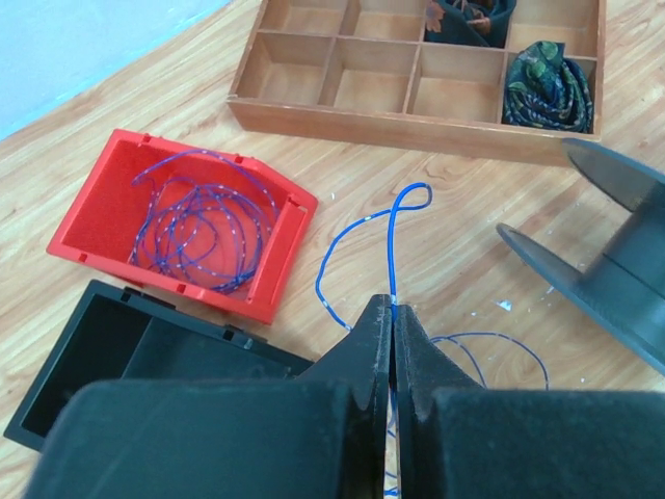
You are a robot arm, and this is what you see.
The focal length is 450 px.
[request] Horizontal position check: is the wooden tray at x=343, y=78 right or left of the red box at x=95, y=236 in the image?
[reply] right
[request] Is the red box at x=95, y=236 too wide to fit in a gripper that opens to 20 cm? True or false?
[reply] false
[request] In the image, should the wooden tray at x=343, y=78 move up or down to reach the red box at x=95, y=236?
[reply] down
